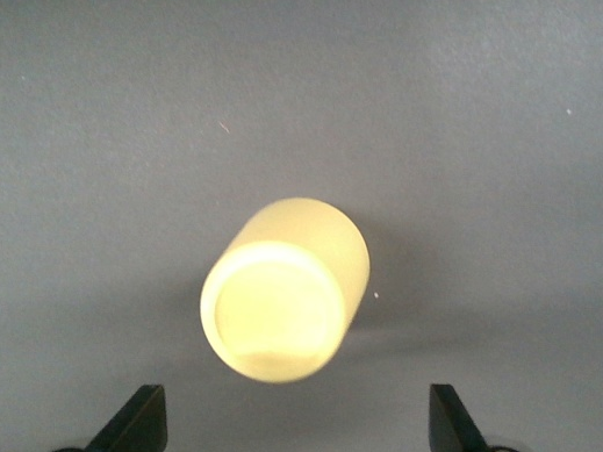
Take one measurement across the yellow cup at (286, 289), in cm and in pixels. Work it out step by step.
Actual size ≈ 5.6 cm
Edge pixels: (221, 257), (350, 321)
Size in the image = √((350 - 221)² + (321 - 257)²) = 144 px
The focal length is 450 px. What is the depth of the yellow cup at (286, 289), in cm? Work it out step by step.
Depth = focal length × actual size / size in the image = 450 × 5.6 / 144 = 17.5 cm
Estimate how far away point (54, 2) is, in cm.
23.7
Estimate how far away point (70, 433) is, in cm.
28.2
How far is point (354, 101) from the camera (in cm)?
23.5
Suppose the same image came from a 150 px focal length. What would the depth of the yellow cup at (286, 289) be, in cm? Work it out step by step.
Depth = focal length × actual size / size in the image = 150 × 5.6 / 144 = 5.8 cm
